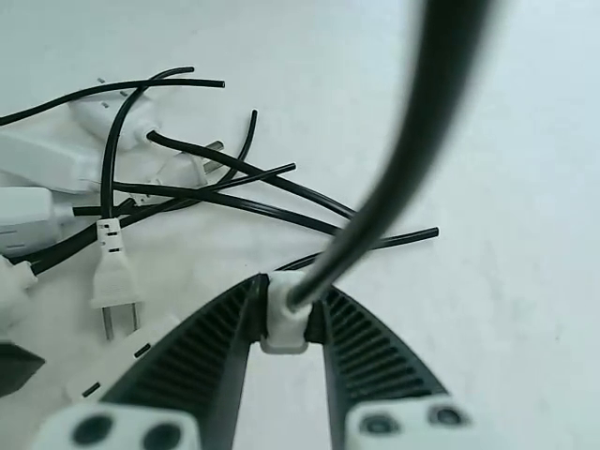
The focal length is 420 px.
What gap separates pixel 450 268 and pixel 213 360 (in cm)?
16.0

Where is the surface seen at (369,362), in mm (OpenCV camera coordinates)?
(13, 31, 95)

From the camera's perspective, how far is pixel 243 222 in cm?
22.5

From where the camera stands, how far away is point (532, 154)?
0.877 ft

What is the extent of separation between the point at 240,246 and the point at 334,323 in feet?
0.385

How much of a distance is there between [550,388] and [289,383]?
122 mm

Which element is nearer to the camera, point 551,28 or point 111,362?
point 111,362

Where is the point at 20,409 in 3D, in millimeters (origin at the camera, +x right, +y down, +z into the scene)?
(-120, 76, 175)

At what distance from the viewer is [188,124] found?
254mm

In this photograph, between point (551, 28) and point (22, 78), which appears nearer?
point (22, 78)

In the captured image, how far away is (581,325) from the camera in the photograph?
0.214m

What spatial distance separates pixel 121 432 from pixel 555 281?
22.3 centimetres

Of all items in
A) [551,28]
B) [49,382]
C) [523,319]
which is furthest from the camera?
[551,28]

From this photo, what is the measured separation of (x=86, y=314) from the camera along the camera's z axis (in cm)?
19.6

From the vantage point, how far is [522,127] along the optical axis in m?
0.278

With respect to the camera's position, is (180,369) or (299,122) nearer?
(180,369)

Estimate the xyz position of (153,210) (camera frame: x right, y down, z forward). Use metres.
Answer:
(-0.080, -0.008, 0.217)

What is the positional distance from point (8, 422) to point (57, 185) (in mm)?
103

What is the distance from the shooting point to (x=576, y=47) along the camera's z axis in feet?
1.072

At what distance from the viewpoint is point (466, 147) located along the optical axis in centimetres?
26.5

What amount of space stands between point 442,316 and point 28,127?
0.251m

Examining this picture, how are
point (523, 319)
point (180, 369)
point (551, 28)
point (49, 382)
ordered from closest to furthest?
1. point (180, 369)
2. point (49, 382)
3. point (523, 319)
4. point (551, 28)

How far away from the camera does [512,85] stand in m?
0.297
